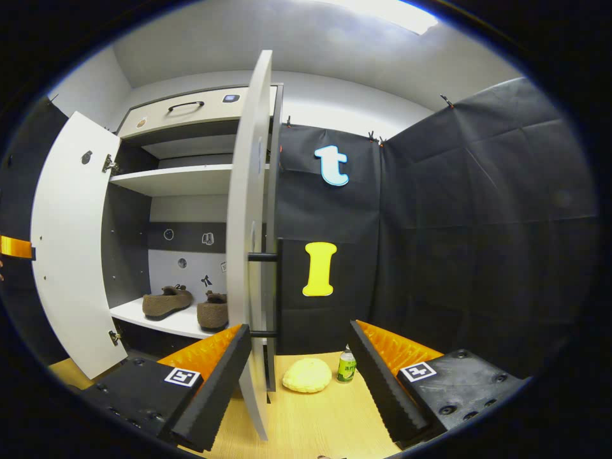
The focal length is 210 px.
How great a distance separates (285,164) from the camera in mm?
1057

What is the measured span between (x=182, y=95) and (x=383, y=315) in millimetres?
1443

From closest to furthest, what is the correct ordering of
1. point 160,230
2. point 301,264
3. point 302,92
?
point 160,230 → point 301,264 → point 302,92

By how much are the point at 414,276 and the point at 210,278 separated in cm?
88.7

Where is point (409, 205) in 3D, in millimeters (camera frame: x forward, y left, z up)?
(940, -527, 140)

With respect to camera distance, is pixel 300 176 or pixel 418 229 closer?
pixel 418 229

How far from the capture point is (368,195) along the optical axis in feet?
3.63

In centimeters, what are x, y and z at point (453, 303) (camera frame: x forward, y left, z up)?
(61.3, -60.0, -32.6)

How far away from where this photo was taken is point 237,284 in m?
0.17

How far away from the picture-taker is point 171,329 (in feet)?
1.24

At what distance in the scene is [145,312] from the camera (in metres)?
0.39

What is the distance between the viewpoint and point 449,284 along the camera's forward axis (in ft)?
2.16

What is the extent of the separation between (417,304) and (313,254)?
596mm

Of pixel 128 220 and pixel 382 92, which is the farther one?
pixel 382 92

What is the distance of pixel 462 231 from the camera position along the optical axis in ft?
2.10

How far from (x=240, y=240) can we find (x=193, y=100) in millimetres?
610

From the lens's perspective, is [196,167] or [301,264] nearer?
[196,167]

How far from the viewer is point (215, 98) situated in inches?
17.63

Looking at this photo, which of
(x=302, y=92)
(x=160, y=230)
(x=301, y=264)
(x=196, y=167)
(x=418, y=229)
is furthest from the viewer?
(x=302, y=92)

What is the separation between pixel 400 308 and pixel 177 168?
3.711ft

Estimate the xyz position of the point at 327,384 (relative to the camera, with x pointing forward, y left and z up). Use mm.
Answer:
(429, -71, -506)

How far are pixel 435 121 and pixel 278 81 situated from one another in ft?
4.16

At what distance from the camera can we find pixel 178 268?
64.4 cm
